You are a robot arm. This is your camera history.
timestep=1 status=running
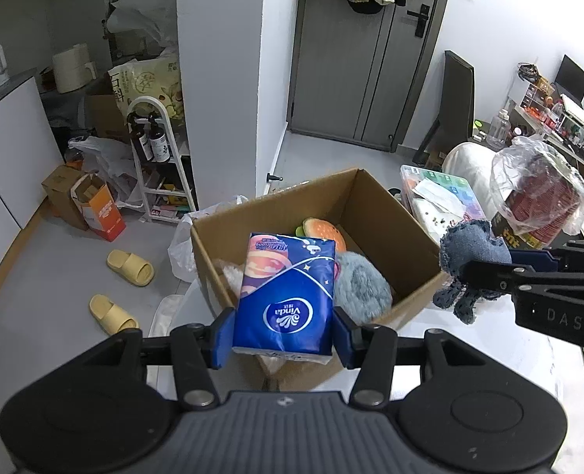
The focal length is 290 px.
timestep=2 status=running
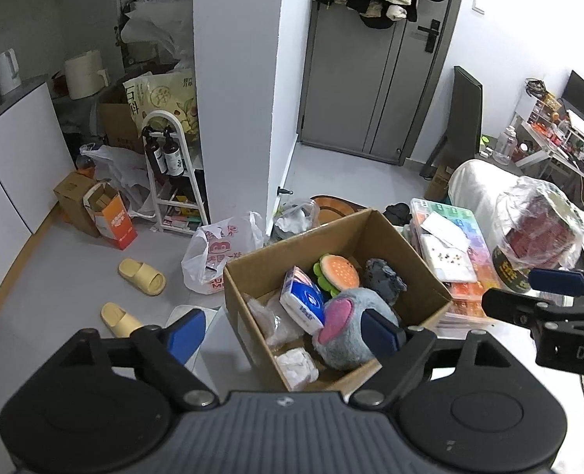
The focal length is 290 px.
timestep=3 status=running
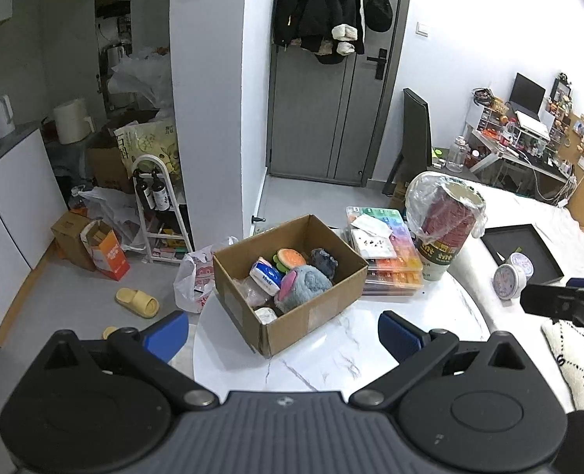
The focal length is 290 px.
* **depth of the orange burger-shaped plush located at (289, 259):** 20.4 inches
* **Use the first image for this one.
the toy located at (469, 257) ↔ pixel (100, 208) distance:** 49.8 inches
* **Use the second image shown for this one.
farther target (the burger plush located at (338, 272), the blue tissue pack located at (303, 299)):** The burger plush
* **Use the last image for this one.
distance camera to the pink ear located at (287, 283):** 17.7 inches
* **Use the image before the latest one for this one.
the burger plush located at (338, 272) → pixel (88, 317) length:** 45.3 inches
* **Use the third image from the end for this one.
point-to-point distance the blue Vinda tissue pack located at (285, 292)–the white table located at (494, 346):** 13.3 inches
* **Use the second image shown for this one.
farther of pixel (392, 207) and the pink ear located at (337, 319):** Pixel (392, 207)
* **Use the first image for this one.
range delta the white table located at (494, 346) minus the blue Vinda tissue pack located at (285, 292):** 6.0 inches
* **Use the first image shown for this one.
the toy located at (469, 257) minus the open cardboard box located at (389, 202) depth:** -5.2 inches
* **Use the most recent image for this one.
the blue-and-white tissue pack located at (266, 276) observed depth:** 17.5 inches
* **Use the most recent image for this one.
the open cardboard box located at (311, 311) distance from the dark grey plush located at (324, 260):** 5.2 inches
